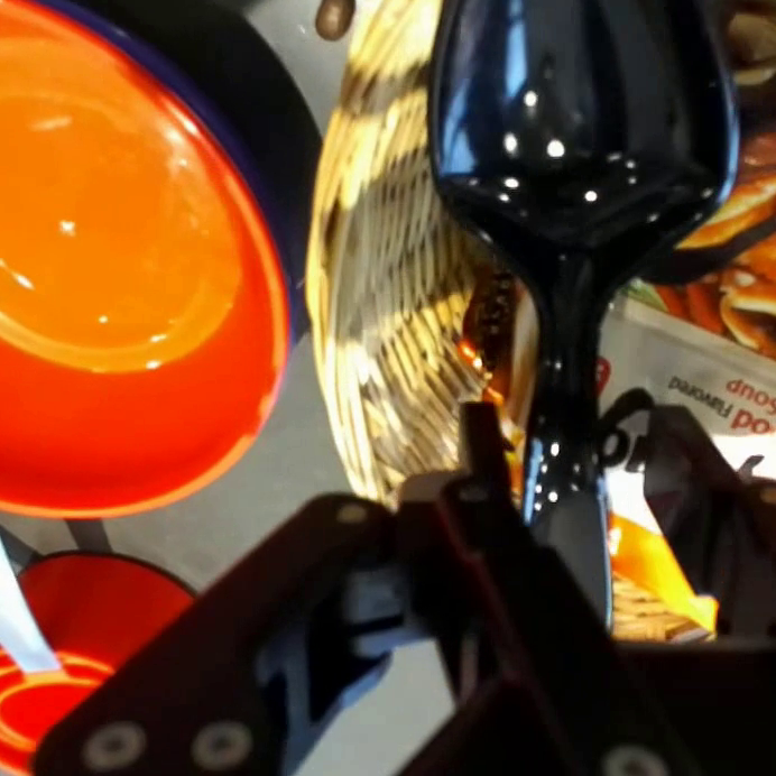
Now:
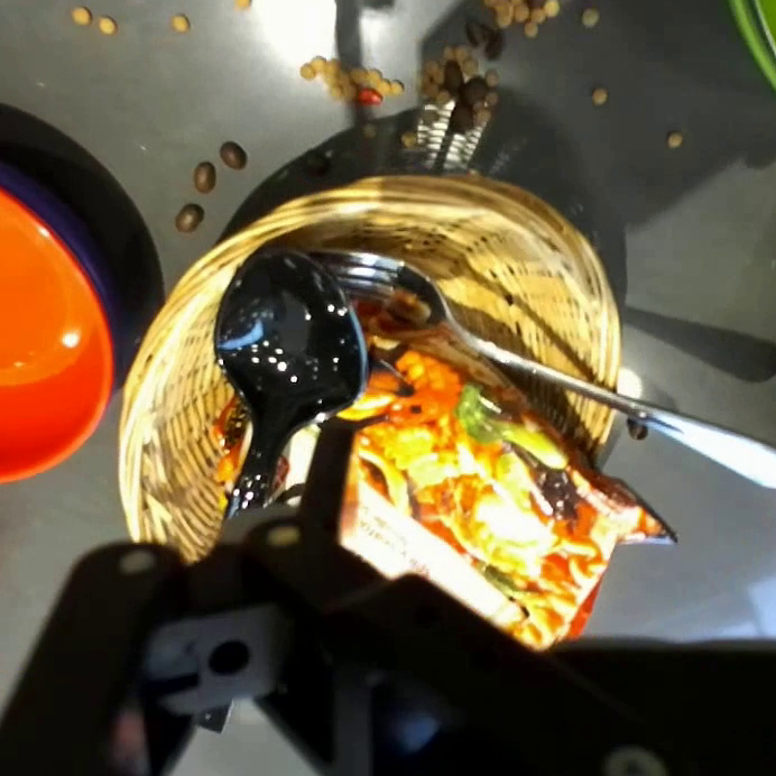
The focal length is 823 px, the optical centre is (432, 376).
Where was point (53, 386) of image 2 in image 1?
[206, 356]
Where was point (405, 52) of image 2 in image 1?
out of view
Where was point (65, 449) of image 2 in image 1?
[248, 430]
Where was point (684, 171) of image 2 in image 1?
out of view
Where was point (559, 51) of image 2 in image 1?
out of view
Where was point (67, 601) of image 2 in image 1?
on the gripper
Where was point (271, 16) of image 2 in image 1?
out of view
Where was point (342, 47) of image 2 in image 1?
out of view
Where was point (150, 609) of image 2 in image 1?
on the gripper
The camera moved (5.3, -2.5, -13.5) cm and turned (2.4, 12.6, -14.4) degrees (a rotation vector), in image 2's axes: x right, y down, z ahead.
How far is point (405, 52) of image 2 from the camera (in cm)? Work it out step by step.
Match in image 1: out of view, so can't triangulate
Depth by eye ≈ 29.5 cm
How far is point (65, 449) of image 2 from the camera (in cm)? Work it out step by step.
Match in image 1: (248, 430)
Lens distortion: small
Corrected for the turn = (248, 430) rotated by (-2.4, -12.6, 14.4) degrees = (33, 395)
Shift in y = 395 - 449 = -54 px
Pixels from centre = 395 - 376 = 19 px
Depth = (focal length * move down - pixels from centre * move ahead) / shift = (823 * (-2.5) - 19 * (-13.5)) / (-54) = (-2057.5 - (-256.5)) / (-54) = -1801 / (-54) = 33.4 cm
